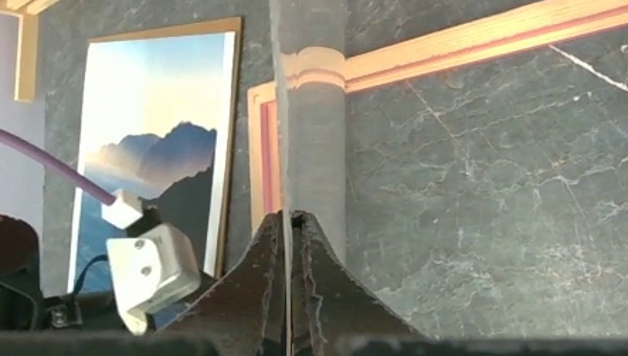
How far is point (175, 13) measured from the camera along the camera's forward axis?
62.0 centimetres

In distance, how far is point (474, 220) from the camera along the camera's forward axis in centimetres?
38.0

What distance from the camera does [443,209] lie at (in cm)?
39.5

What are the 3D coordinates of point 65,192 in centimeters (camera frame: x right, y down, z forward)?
(-32.2, 1.8, 78.6)

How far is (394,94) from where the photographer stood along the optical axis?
0.425 meters

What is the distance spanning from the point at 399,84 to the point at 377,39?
0.039 m

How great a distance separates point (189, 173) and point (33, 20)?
0.466 m

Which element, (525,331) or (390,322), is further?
(525,331)

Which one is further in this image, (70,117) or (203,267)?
(70,117)

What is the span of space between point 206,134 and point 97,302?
206mm

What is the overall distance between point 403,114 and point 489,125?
65mm

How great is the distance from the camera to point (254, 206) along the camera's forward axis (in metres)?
0.522

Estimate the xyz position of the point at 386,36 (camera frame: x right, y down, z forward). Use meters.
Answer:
(0.051, -0.100, 0.431)

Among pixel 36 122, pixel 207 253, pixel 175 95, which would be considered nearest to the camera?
pixel 207 253

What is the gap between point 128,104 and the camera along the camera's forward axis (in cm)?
67.4

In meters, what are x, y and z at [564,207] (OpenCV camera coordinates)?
(0.138, 0.016, 0.342)

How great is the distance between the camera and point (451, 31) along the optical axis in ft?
1.280

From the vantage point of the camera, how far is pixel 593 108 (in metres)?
0.332

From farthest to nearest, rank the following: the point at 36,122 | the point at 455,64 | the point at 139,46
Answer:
the point at 36,122
the point at 139,46
the point at 455,64

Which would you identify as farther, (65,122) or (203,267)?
(65,122)

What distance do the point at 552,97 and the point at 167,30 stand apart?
411 mm

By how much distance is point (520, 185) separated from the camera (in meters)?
0.359

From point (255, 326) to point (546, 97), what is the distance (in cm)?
31.1
